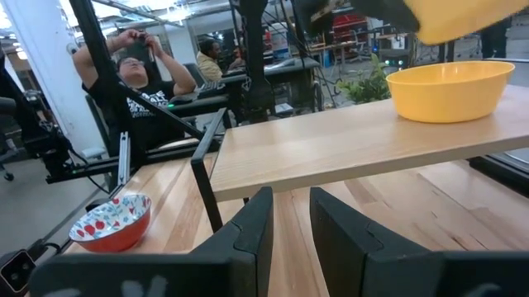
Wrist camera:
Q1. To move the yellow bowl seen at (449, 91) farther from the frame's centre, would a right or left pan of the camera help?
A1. left

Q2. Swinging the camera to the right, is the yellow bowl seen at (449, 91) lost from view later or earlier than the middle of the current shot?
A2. later

